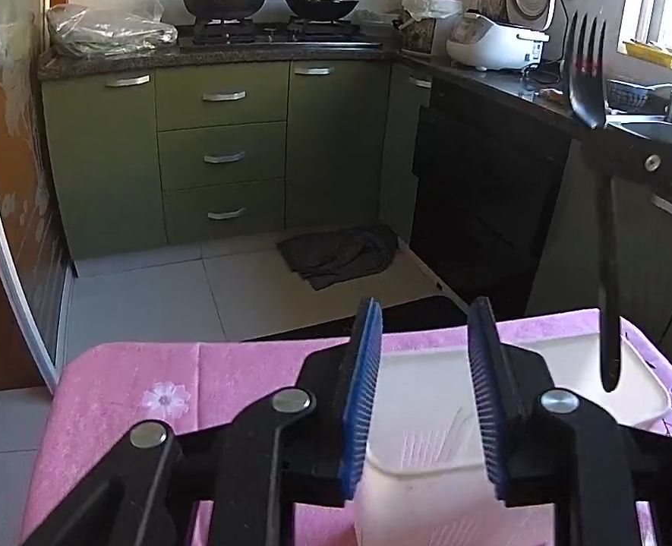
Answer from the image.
point column 100, row 130 range from camera	1.36 m
extra depth of point column 27, row 159 over point column 590, row 284	0.18 m
point column 629, row 30 z-depth	1.20 m
depth of point column 370, row 290	1.70 m
distance camera to point column 389, row 96	1.67 m
camera depth of point column 281, row 1	1.77 m
